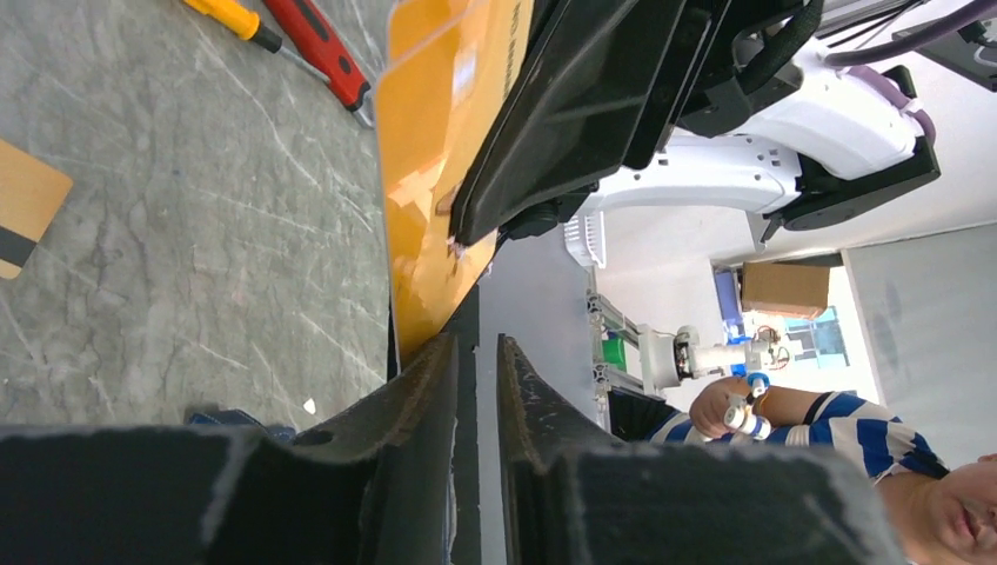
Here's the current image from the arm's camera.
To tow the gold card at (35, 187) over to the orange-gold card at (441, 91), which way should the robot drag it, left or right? right
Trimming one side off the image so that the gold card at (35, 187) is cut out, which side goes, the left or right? left
